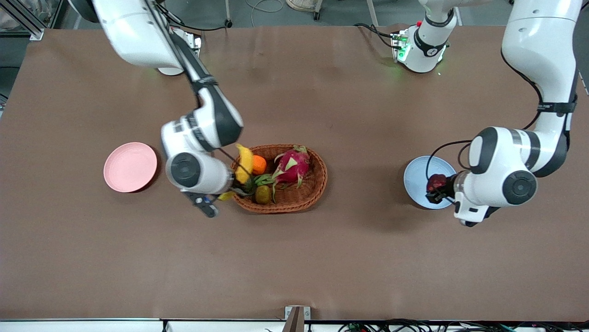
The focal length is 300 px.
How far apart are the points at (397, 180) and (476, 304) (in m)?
0.459
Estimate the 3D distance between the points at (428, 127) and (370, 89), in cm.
27.6
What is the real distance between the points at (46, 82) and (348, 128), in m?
1.284
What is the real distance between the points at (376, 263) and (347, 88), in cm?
68.9
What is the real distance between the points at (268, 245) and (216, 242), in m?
0.180
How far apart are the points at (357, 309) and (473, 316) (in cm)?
36.2
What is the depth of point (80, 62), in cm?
132.3
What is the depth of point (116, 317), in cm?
96.9
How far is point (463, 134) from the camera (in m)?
1.179
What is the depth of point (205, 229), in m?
1.067
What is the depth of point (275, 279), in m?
1.004
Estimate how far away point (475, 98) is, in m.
1.237
